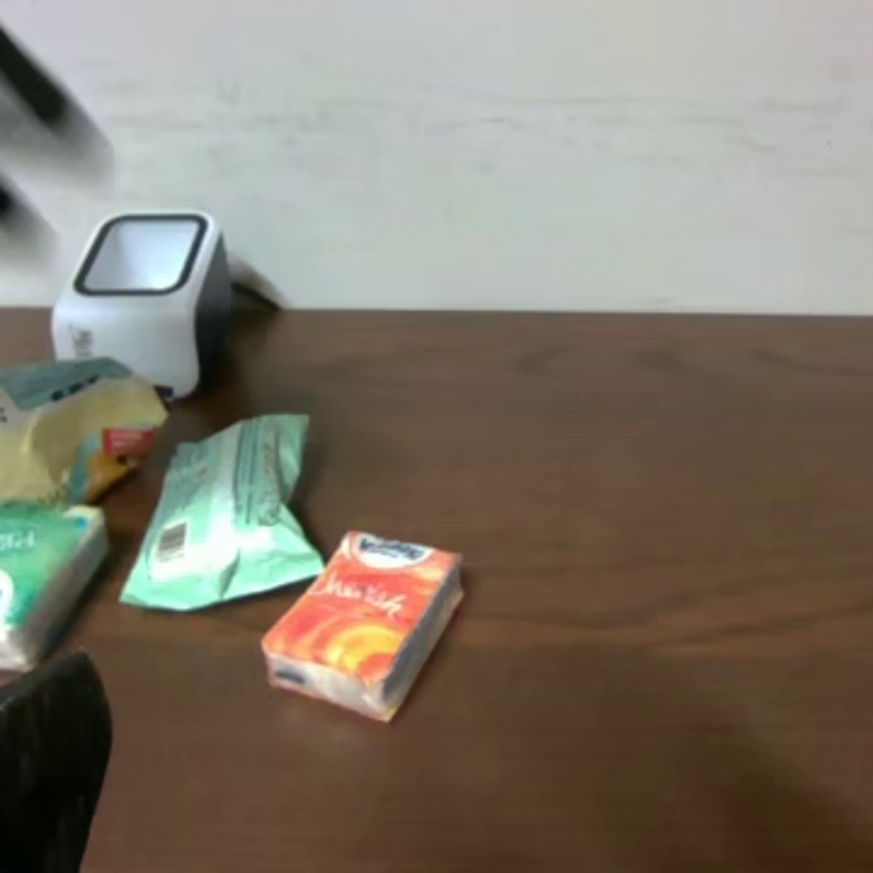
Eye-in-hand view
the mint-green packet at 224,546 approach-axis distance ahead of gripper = 20.6 centimetres.
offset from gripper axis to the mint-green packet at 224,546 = Left: 11.4 centimetres, down: 10.8 centimetres.
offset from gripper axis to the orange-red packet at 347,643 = Left: 5.4 centimetres, down: 11.6 centimetres.
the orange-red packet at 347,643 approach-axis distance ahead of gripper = 15.5 centimetres.
